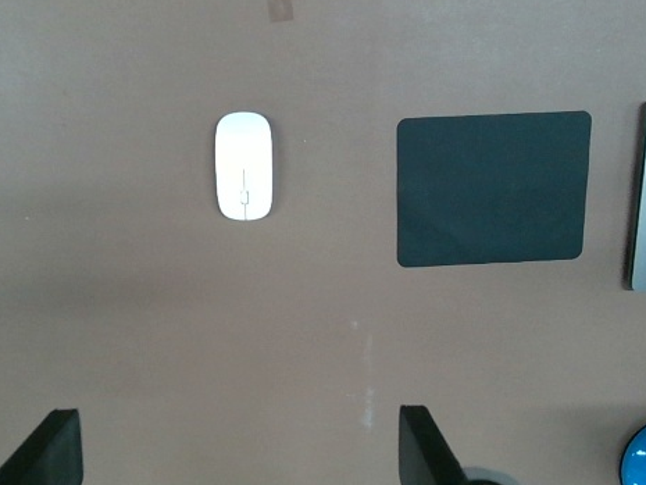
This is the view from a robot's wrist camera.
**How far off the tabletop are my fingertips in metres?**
0.417 m.

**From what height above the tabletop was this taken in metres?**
0.564 m.

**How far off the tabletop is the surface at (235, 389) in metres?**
0.000 m.

